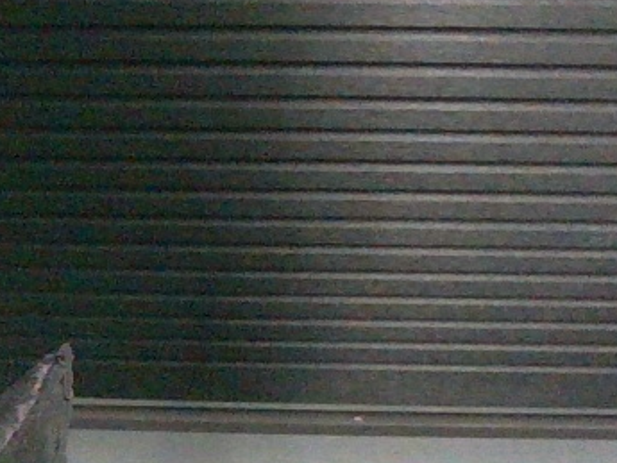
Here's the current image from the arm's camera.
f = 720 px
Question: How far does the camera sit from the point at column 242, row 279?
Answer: approx. 53.7 centimetres

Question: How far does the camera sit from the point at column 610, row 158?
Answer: approx. 48.9 centimetres

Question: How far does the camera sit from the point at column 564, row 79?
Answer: approx. 45.8 centimetres

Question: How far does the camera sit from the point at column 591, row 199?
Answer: approx. 50.4 centimetres

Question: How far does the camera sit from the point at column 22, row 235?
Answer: approx. 51.7 centimetres

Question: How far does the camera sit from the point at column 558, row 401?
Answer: approx. 58.1 centimetres

